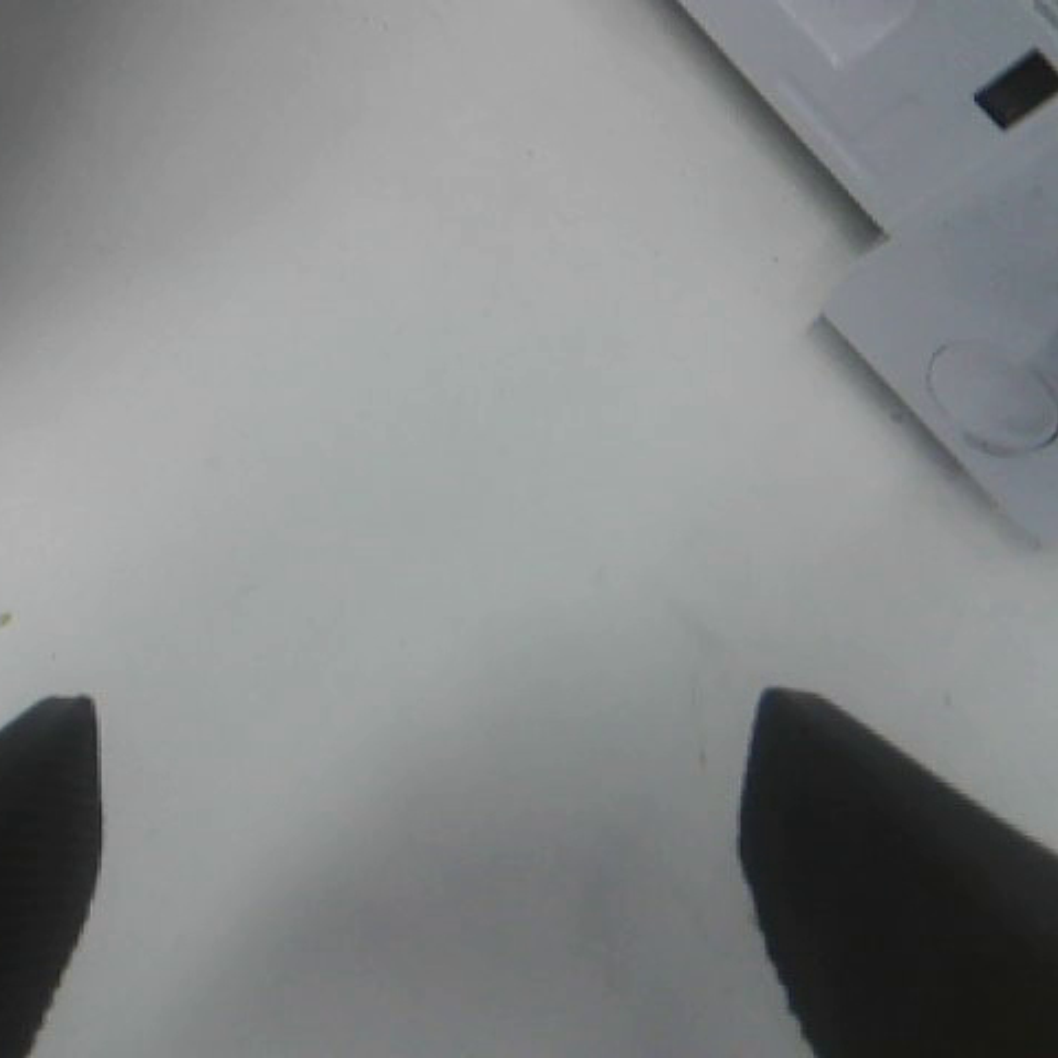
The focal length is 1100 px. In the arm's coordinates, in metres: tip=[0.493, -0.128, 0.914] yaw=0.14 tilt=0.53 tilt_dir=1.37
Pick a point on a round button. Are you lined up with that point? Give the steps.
Round button: at (995, 397)
Going straight down, the gripper lands at: (281, 687)
Offset right in the picture ≈ 0.177 m
Offset up in the picture ≈ 0.076 m
Picture right, in the arm's axes = (cos(yaw), sin(yaw)) = (cos(0.14), sin(0.14)) = (0.990, 0.140)
Picture up, in the arm's axes = (-sin(yaw), cos(yaw)) = (-0.140, 0.990)
Move = offset right · picture right + offset up · picture up = 0.177 · (0.990, 0.140) + 0.076 · (-0.140, 0.990) = (0.165, 0.100) m
Goal = tip + move = (0.493, -0.128) + (0.165, 0.100) = (0.658, -0.028) m
Length of the move = √(0.165² + 0.100²) = 0.193 m
Lined up (within 0.02 m)? 0.193 ≥ 0.02, so no
